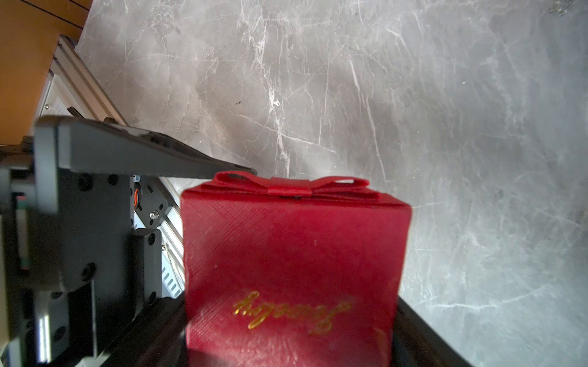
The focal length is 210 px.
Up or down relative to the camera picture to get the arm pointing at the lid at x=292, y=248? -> up
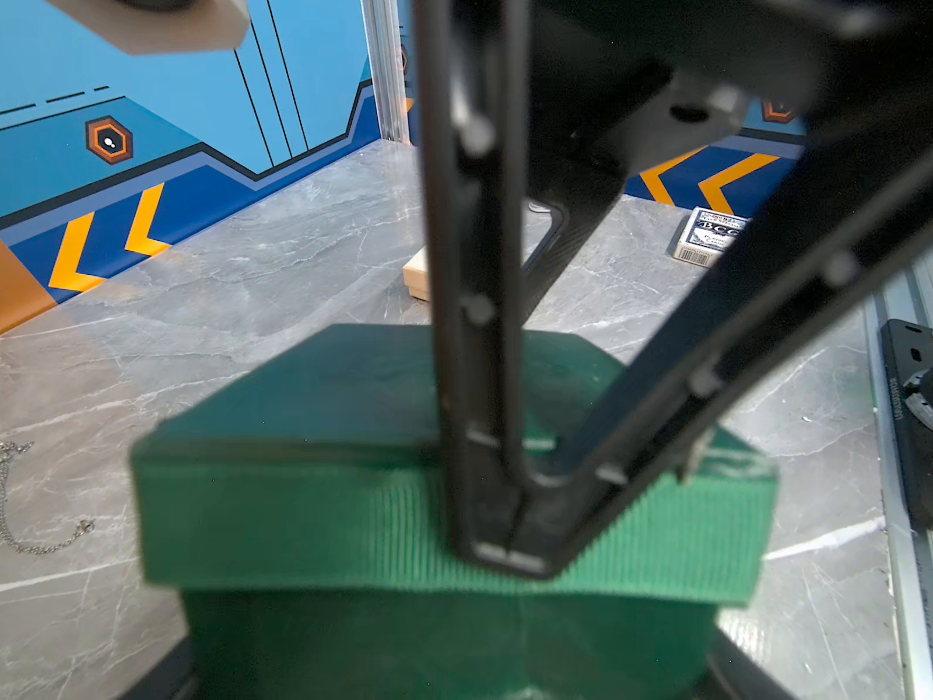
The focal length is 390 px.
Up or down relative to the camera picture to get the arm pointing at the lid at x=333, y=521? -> up
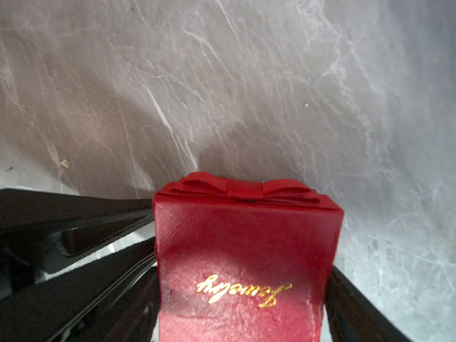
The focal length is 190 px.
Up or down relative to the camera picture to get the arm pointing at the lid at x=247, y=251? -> up
